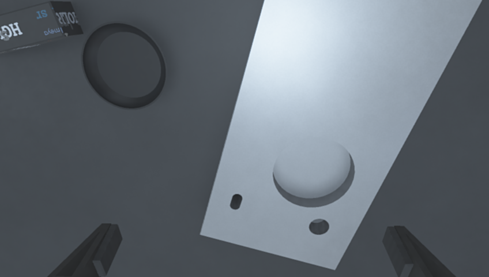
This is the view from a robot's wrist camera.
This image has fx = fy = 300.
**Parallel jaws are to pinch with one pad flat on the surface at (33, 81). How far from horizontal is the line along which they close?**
around 90°

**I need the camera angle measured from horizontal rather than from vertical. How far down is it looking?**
around 66°

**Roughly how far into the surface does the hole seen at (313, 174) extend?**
around 1.1 cm

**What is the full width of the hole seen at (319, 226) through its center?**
around 1.4 cm

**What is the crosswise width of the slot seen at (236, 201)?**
around 0.7 cm

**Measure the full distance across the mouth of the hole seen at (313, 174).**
around 5.1 cm

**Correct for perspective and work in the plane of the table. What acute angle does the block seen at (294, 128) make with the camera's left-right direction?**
around 75°

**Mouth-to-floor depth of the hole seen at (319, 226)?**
around 1.3 cm

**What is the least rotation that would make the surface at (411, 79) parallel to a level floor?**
around 0°

